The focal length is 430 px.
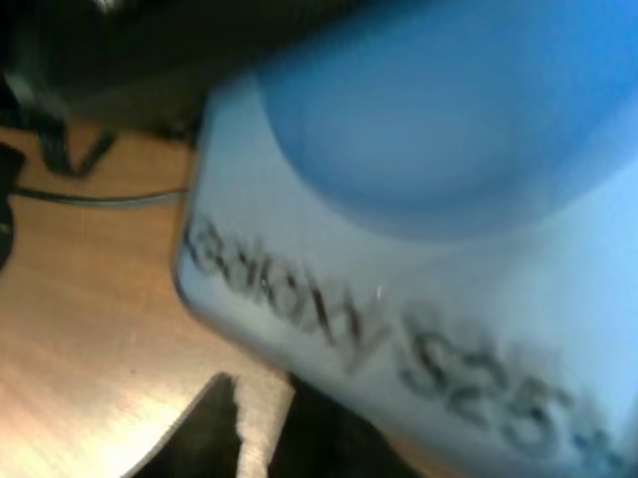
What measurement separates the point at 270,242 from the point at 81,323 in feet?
1.47

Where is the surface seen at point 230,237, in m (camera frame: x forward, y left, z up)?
(0.073, 0.015, 0.000)

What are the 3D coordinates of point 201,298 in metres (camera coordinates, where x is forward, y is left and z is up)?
(0.077, 0.022, -0.011)

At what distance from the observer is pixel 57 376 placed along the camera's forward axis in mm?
434

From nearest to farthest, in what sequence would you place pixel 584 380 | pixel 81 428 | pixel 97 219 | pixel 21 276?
pixel 584 380, pixel 81 428, pixel 97 219, pixel 21 276

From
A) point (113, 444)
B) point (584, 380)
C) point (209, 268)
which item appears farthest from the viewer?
point (113, 444)

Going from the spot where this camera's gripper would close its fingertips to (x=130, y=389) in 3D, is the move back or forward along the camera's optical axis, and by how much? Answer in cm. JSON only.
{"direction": "forward", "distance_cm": 28.5}

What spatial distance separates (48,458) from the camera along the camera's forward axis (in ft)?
1.35

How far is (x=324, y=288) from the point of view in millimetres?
64

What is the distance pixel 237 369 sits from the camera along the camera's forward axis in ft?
1.08

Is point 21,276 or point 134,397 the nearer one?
point 134,397

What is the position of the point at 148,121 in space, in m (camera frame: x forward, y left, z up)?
(0.075, 0.031, 0.021)

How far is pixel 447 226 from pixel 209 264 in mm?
41

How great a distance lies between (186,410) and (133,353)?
0.277 feet

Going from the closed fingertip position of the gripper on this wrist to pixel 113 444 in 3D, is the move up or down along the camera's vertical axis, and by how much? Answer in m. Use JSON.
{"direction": "down", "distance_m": 0.151}

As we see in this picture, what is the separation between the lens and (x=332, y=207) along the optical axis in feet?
0.21

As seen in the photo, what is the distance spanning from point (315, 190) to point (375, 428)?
0.115ft

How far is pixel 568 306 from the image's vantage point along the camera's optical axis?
0.157ft

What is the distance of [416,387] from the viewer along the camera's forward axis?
5.6 cm

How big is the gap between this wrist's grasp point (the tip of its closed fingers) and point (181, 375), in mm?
293

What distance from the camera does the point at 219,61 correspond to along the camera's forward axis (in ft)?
0.20

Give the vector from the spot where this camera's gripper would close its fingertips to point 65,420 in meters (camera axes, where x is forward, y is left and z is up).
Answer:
(0.318, 0.247, -0.149)

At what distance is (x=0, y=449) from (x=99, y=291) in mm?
225

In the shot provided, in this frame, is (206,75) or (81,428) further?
(81,428)

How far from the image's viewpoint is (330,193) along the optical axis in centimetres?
6.4

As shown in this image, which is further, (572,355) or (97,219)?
(97,219)
